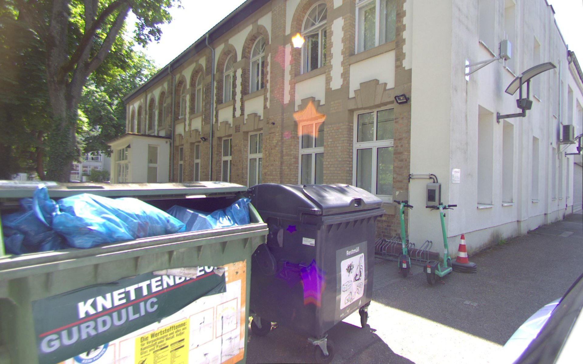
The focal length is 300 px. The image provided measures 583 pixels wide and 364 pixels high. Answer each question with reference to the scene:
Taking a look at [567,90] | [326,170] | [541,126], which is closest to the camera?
[326,170]

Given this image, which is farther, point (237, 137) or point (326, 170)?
point (237, 137)

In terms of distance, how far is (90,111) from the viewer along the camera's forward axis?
28.9 metres

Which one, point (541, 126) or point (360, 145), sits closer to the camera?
point (360, 145)

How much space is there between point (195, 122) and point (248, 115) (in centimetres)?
502

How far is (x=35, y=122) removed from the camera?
1210 cm

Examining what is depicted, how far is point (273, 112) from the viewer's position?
10002mm

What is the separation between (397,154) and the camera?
6740 mm

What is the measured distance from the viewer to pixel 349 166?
7817 millimetres

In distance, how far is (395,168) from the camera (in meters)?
6.77

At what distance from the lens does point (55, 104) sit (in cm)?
832

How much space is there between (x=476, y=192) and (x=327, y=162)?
356 centimetres

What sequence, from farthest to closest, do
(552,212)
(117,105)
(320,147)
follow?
(117,105) > (552,212) > (320,147)

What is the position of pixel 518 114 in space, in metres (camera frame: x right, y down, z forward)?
(5.75, -1.54, 7.51)

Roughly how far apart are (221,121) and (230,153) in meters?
1.32

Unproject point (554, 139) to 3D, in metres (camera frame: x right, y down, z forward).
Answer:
(11.16, -1.57, 12.59)

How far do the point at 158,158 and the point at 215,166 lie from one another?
560 cm

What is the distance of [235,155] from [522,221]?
9.91 meters

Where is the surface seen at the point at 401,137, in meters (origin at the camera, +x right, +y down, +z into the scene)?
(2.52, -0.88, 6.66)

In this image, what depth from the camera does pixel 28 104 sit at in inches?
437

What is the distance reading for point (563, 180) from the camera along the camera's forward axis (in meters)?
15.3

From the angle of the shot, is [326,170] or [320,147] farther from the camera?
[320,147]

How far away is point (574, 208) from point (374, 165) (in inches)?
770
